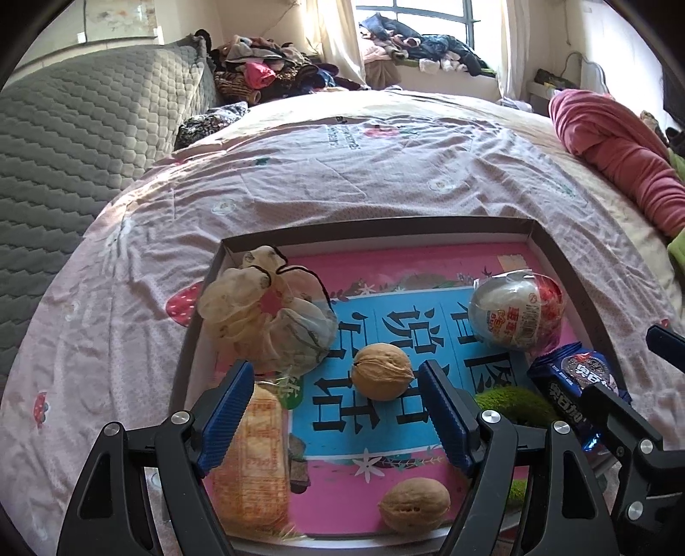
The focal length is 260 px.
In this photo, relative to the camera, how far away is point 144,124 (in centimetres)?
48.9

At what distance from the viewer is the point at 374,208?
25.8 cm

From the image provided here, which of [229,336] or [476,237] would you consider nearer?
[229,336]

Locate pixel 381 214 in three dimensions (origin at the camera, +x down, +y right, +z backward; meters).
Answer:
(-0.075, 0.048, -0.255)

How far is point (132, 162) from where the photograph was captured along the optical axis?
484 millimetres

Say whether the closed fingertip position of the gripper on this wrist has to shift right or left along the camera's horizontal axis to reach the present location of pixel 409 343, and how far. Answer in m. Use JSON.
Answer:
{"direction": "right", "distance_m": 0.052}

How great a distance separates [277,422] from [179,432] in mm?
69

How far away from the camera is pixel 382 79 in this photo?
169.7cm

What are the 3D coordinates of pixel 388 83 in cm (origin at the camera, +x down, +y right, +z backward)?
(-176.8, 47.6, -172.3)

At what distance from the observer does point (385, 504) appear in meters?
0.098

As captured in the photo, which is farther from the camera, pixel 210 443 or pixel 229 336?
pixel 229 336

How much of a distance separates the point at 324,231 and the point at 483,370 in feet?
0.568

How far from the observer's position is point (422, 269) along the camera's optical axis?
8.38 inches

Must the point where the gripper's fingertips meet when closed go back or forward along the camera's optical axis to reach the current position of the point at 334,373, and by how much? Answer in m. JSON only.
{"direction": "forward", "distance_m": 0.034}

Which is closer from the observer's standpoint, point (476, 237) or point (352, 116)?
point (476, 237)

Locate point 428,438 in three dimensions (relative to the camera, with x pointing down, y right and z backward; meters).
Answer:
(0.088, 0.056, -0.131)

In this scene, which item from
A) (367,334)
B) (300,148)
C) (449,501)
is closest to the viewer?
(449,501)

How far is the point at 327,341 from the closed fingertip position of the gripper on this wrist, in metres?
0.033

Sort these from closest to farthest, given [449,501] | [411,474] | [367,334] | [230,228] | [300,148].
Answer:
[449,501], [411,474], [367,334], [230,228], [300,148]

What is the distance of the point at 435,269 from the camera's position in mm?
212

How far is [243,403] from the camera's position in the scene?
9.7cm

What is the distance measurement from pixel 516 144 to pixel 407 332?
1.678 ft

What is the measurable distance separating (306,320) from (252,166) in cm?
34.8

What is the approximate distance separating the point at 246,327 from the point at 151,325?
0.416ft

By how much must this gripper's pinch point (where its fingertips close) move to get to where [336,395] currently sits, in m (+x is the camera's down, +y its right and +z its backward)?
(0.032, 0.002, -0.025)

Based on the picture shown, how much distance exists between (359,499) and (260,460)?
60mm

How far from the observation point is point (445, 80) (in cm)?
170.2
